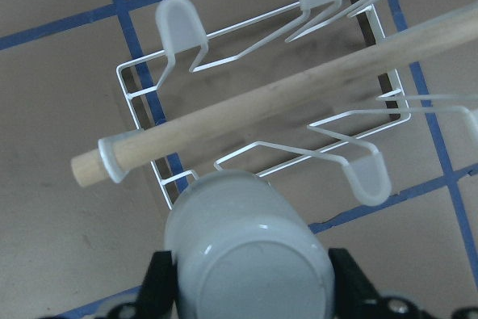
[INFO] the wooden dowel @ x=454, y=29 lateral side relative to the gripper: Right
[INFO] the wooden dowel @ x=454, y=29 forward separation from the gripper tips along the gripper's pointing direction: 1 cm
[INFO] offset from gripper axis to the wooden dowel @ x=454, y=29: Right 9 cm, up 10 cm
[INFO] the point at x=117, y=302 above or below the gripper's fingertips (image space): Below
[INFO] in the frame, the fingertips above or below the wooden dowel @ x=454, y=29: Below
